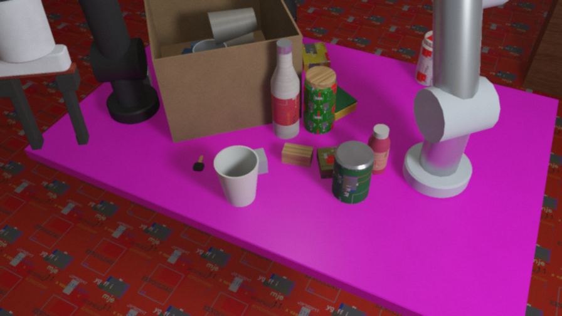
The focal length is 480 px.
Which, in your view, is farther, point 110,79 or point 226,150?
point 110,79

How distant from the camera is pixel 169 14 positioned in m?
1.285

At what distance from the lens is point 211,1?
1291 millimetres

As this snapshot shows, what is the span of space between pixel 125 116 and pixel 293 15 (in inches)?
18.85

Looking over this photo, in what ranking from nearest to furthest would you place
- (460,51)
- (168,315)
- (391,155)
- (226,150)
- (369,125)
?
1. (460,51)
2. (226,150)
3. (391,155)
4. (369,125)
5. (168,315)

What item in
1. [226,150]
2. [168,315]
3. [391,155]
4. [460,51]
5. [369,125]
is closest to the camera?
[460,51]

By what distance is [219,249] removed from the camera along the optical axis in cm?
195.7

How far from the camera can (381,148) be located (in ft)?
3.099

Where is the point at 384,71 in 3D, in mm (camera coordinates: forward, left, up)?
(1244, -268, 223)

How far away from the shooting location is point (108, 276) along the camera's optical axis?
188.3cm

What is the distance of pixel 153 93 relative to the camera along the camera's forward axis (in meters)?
1.148

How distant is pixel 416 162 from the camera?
3.199 feet

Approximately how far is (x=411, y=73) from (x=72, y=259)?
4.949ft

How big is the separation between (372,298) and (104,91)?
82.7cm

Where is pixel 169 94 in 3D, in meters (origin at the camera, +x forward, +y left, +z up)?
(0.986, 0.228, 0.130)

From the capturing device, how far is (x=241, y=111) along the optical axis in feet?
3.500

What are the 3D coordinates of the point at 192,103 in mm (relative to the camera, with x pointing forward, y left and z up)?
(1018, 186, 115)

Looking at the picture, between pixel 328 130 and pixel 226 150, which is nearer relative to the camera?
pixel 226 150

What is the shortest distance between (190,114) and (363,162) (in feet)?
1.289

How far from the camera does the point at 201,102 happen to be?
102.1 cm

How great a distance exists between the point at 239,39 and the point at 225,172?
1.528 feet

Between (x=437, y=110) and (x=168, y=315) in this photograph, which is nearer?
(x=437, y=110)

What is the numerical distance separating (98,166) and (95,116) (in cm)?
17.0
